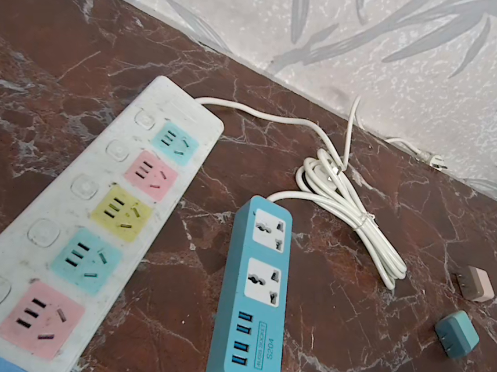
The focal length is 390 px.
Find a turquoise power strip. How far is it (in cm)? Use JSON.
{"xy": [249, 309], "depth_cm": 31.9}
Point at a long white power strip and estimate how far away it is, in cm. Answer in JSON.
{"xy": [8, 272], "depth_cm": 23.4}
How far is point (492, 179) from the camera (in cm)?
81.6
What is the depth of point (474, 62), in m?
0.590
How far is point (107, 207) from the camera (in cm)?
28.9
